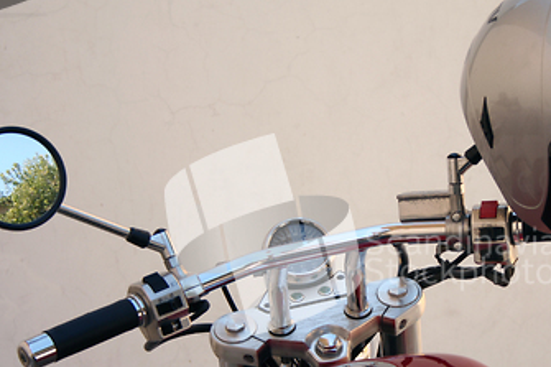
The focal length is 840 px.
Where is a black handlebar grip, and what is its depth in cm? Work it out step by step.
Pixel: (81, 333)
Edge pixels: (20, 359), (140, 308)
Apparent size = √((140 − 20)² + (359 − 308)²) = 130 px
True size ≈ 13.0 cm
Distance from the camera = focal length × true size ÷ apparent size = 840 × 13.0 ÷ 130 = 84.0 cm
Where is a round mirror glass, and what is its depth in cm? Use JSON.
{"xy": [13, 178], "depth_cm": 91.7}
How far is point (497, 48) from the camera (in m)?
0.832
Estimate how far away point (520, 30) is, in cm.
81.3
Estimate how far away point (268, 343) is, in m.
0.969
